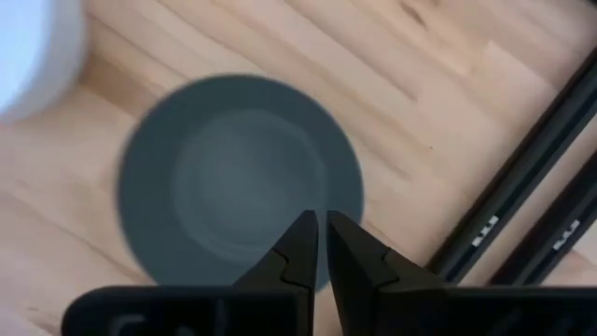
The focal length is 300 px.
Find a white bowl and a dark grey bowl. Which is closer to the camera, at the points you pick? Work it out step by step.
White bowl: pixel (42, 23), depth ≈ 18.9 cm
Dark grey bowl: pixel (241, 159), depth ≈ 25.1 cm
Depths: 18.9 < 25.1
Closer: white bowl
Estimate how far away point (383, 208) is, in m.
0.258
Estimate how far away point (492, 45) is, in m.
0.246
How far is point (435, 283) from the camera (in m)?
0.060
